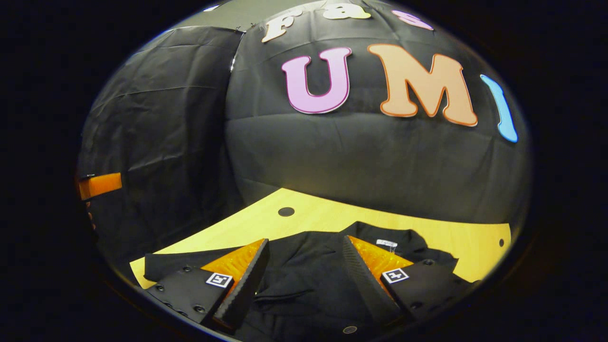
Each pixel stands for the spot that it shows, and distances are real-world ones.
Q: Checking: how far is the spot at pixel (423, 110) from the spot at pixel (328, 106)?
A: 32.5 centimetres
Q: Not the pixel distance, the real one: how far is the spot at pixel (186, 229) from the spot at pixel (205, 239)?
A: 66.3 centimetres
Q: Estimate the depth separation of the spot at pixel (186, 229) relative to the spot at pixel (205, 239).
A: 42.4 centimetres
